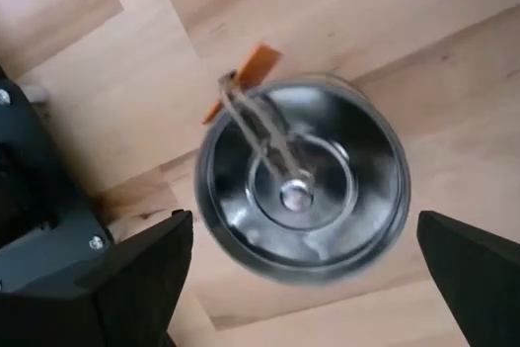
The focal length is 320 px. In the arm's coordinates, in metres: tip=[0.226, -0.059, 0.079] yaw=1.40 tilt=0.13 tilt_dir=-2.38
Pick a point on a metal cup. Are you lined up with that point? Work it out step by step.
Metal cup: at (302, 193)
Going straight down, the gripper lands at: (310, 221)
Gap right in the picture: about -0.002 m
Gap up in the picture: about 0.013 m
Picture right, in the arm's axes = (cos(yaw), sin(yaw)) = (cos(1.40), sin(1.40)) = (0.170, 0.985)
Picture up, in the arm's axes = (-sin(yaw), cos(yaw)) = (-0.985, 0.170)
Move = gap right * picture right + gap up * picture up = -0.002 * (0.170, 0.985) + 0.013 * (-0.985, 0.170) = (-0.013, 0.000) m
Goal = tip + move = (0.226, -0.059) + (-0.013, 0.000) = (0.213, -0.059) m
Length of the move = sqrt((-0.013)^2 + 0.000^2) = 0.013 m
Lined up (within 0.02 m)? 0.013 < 0.02, so yes
